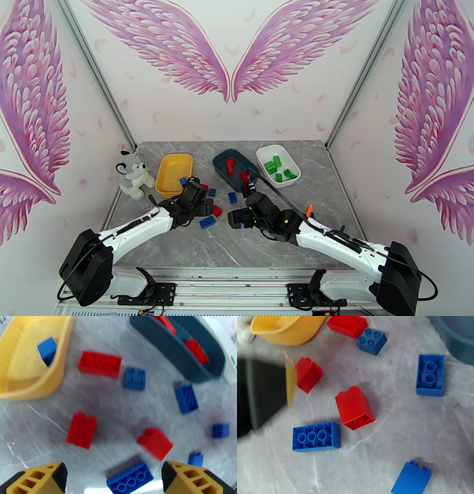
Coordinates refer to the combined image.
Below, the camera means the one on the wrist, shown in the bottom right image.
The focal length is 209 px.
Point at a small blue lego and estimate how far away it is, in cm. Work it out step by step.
Location: (411, 482)
Edge pixels: (398, 475), (425, 488)
Size in pixels = √((425 - 398)² + (488 - 475)²) = 30 px
True size ≈ 3.2 cm
Distance = focal length · true size / size in pixels = 209 · 3.2 / 30 = 22.3 cm
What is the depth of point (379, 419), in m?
0.259
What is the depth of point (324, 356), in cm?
31.2
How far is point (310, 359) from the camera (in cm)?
28.8
